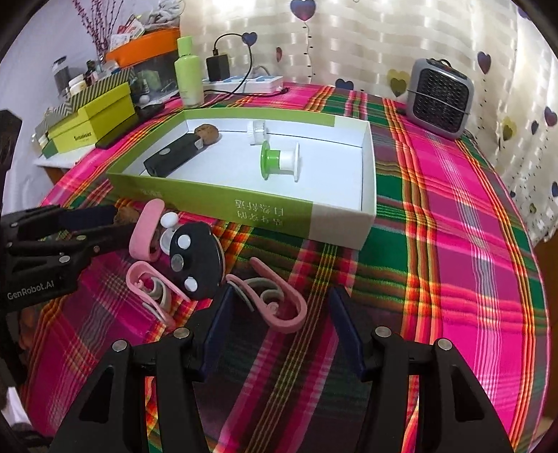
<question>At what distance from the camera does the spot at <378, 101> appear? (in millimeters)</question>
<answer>Roughly 377 millimetres</answer>
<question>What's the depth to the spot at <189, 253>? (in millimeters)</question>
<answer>Roughly 120 millimetres</answer>
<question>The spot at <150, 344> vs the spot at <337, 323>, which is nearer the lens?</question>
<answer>The spot at <150, 344></answer>
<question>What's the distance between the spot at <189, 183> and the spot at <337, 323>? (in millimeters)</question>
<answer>Roughly 124 millimetres</answer>
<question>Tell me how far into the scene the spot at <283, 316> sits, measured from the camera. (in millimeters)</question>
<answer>Roughly 111 millimetres</answer>
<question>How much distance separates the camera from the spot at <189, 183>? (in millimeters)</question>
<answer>Roughly 138 millimetres</answer>
